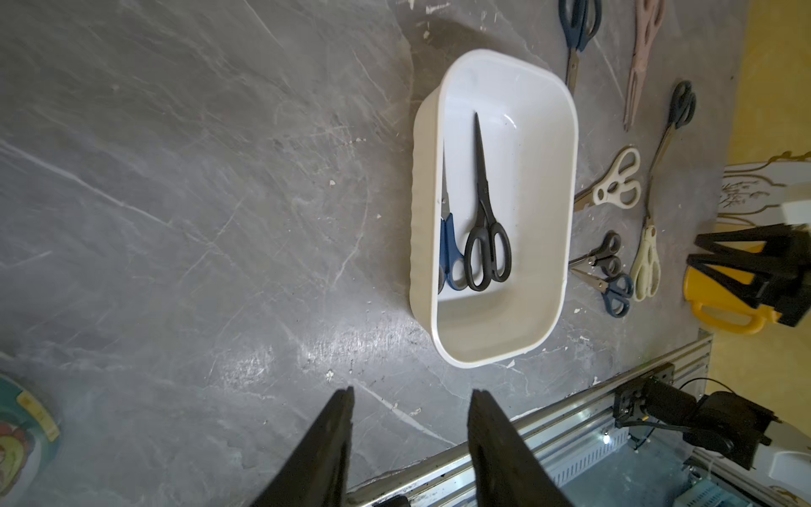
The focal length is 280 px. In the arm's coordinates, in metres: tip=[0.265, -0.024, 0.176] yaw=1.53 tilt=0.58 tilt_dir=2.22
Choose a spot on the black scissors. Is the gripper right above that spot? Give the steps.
Black scissors: at (485, 229)
Going straight down, the gripper lands at: (319, 288)
Offset right in the image ≈ 0.172 m
Offset up in the image ≈ 0.042 m
Image right, in the arm's axes = (cos(yaw), sin(yaw)) = (cos(1.53), sin(1.53)) = (0.041, 0.999)
Image up, in the arm's axes = (-sin(yaw), cos(yaw)) = (-0.999, 0.041)
Move = offset right · image right + offset up · image up = 0.172 · (0.041, 0.999) + 0.042 · (-0.999, 0.041) = (-0.035, 0.174) m
Goal = tip + move = (0.265, -0.024) + (-0.035, 0.174) = (0.230, 0.150) m
Length of the move = √((-0.035)² + 0.174²) = 0.177 m
Lined up (within 0.02 m)? 0.177 ≥ 0.02, so no
